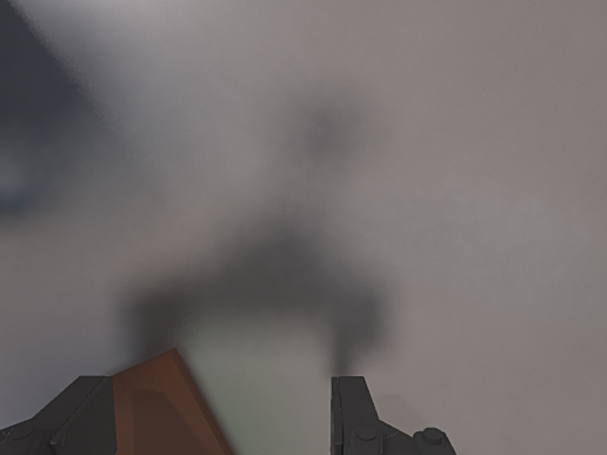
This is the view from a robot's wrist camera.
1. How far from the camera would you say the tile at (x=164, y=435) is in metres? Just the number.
0.167
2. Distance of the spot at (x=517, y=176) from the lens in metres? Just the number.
0.152
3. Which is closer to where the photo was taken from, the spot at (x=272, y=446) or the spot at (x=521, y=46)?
spot at (x=521, y=46)
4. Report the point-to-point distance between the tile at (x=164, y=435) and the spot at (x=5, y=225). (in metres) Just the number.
0.084
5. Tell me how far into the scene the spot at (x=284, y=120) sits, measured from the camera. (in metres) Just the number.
0.152
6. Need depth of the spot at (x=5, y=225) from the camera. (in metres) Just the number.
0.161
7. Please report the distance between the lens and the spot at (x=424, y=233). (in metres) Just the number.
0.156
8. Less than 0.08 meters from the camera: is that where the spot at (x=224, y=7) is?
No
